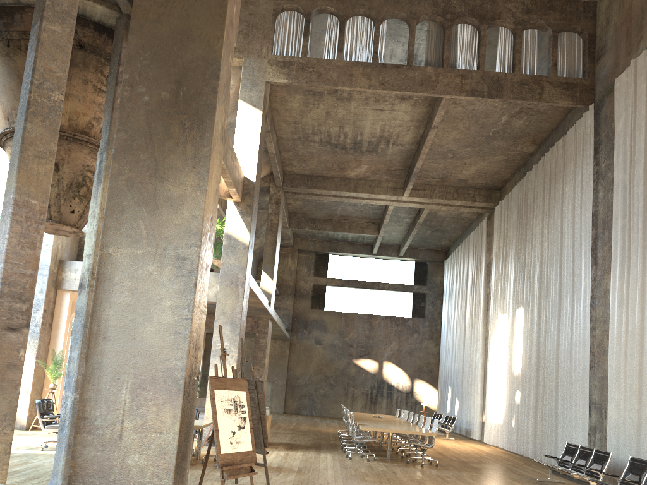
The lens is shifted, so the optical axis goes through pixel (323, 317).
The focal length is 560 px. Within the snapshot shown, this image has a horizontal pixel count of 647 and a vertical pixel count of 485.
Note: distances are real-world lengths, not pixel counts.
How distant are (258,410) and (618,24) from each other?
11.9 metres

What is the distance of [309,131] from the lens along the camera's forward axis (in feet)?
56.7

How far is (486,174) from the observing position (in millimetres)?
19404

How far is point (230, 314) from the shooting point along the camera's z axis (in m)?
12.8

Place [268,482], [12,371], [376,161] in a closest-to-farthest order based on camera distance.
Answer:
[12,371]
[268,482]
[376,161]

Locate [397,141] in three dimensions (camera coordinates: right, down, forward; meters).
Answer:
(2.31, -5.54, 17.42)

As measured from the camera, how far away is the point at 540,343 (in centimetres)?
1525

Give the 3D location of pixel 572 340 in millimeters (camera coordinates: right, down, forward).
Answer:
(5912, 551, 13203)

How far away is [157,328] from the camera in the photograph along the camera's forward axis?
588 centimetres

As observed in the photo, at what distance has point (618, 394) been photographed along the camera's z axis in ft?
35.8

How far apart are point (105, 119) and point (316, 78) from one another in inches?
291

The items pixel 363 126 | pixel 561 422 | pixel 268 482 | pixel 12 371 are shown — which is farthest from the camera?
pixel 363 126

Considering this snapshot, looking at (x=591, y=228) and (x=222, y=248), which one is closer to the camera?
(x=591, y=228)

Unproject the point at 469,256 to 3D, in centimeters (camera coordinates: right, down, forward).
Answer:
(633, -263, 2403)

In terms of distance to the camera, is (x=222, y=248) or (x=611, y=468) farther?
(x=222, y=248)

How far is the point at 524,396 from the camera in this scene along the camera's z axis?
52.4 feet

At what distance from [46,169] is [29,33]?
3573mm

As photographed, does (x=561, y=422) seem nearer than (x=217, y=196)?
No

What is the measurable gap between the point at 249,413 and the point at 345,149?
45.4 ft

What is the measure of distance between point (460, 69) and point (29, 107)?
36.1ft

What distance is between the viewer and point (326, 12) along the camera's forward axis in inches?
552

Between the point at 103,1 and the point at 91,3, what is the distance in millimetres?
160

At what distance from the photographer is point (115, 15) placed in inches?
300
